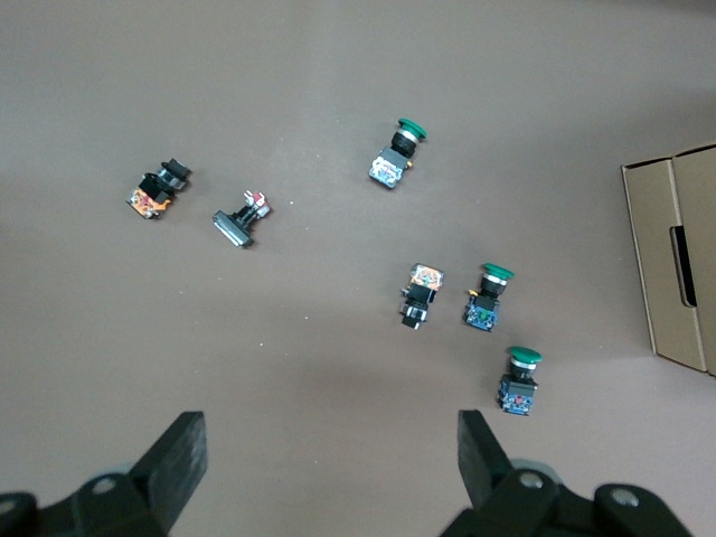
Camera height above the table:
540 millimeters
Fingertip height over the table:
382 millimeters
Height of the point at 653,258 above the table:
28 millimeters
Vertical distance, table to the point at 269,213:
0 millimeters
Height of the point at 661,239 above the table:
49 millimeters
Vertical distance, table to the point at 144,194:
27 millimeters
